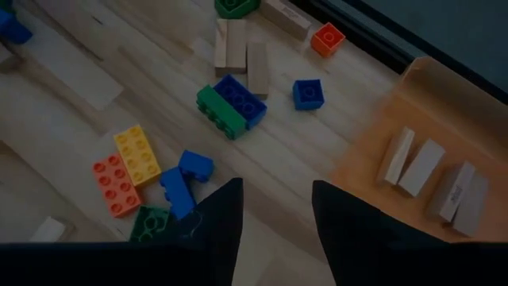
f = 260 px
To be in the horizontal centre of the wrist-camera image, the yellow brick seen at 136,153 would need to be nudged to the right.
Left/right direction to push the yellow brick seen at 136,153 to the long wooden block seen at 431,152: right.
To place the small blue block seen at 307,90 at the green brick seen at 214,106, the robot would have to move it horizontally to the left in the image.
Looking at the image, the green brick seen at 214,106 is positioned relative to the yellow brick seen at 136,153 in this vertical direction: up.
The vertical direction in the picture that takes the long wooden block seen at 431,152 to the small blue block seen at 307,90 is up.
